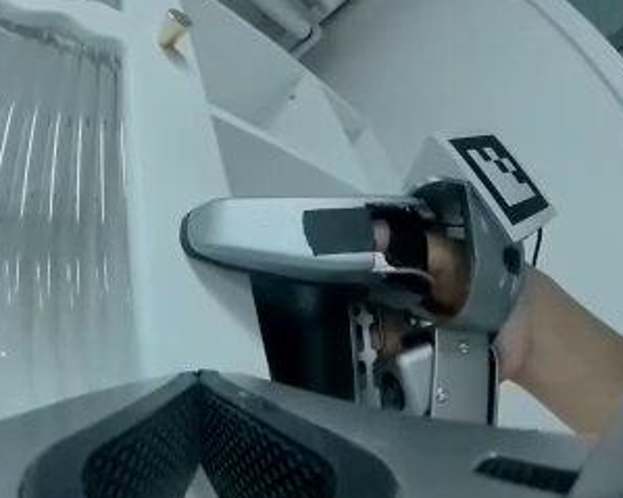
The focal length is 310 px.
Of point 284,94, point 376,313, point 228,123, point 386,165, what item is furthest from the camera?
point 386,165

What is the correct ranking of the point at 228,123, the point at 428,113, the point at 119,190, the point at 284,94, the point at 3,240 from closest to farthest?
1. the point at 3,240
2. the point at 119,190
3. the point at 228,123
4. the point at 284,94
5. the point at 428,113

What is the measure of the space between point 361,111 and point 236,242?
1.248 m

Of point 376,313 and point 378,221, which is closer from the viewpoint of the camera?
point 378,221

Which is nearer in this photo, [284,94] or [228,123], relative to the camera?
[228,123]

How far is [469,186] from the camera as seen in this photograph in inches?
6.11

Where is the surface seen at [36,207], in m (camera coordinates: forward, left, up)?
(0.100, 0.117, 0.017)

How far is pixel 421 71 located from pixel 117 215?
4.191 feet

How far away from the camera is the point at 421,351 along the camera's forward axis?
0.486 feet

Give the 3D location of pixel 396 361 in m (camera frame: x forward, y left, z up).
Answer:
(0.147, -0.040, -0.050)

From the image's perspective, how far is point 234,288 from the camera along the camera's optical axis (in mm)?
138

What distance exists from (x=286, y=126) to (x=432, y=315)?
56.8cm

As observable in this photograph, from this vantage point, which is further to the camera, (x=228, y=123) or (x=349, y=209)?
(x=228, y=123)

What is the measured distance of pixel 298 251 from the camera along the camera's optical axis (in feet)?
0.411

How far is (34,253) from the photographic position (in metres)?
0.096

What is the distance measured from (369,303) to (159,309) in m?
0.109

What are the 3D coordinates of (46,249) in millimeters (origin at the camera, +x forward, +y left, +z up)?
(100, 109, -2)

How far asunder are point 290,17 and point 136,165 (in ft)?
4.098

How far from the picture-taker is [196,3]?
38.8cm

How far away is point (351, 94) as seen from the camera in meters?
1.257

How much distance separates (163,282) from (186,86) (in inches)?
4.87

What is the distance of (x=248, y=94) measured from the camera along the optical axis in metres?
0.609

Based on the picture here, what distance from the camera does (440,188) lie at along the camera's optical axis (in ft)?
0.501
